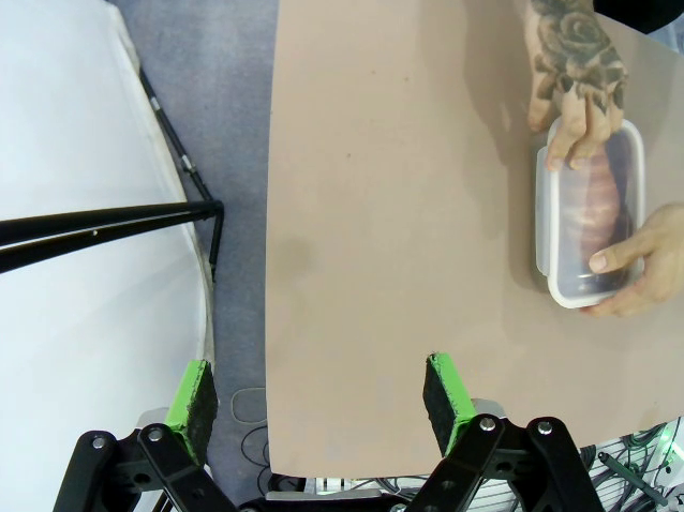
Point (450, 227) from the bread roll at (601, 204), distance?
About 16.7 centimeters, straight-line.
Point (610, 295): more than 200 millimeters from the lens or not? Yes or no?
Yes.
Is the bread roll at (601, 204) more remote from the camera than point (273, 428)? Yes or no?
No.
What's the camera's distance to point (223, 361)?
Maybe 130.5 centimeters.
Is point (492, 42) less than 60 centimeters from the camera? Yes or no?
Yes.
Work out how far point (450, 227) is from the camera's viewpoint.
Around 38.0 centimeters.
